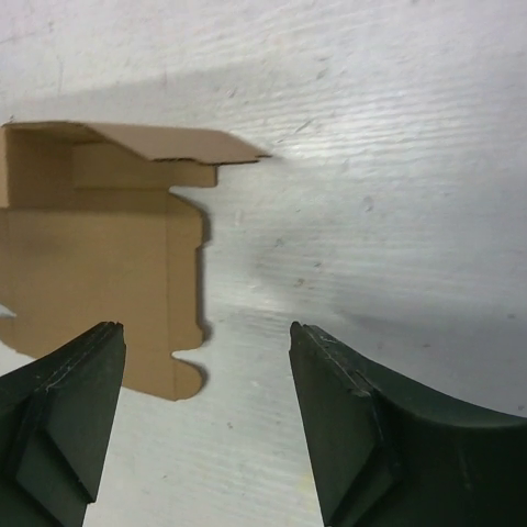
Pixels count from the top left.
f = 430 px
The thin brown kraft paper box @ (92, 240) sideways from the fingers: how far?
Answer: left: 5.9 centimeters
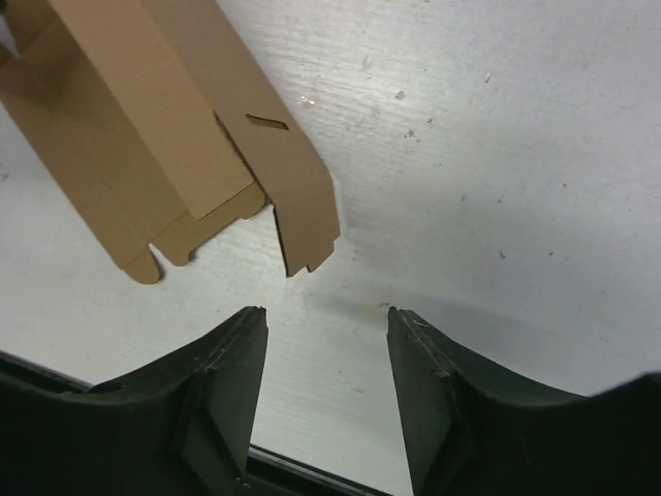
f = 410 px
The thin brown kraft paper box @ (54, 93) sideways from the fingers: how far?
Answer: left: 14.5 centimeters
